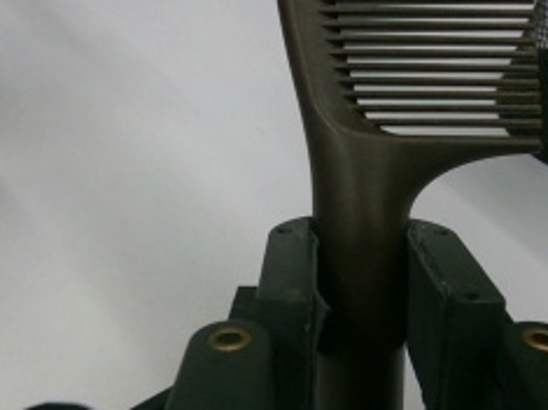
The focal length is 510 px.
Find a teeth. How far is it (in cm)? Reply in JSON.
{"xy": [427, 12], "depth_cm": 8.0}
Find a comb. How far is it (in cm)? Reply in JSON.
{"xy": [411, 50], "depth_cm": 8.1}
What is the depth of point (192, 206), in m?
0.218
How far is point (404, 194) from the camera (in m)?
0.081
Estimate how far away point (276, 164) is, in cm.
23.0
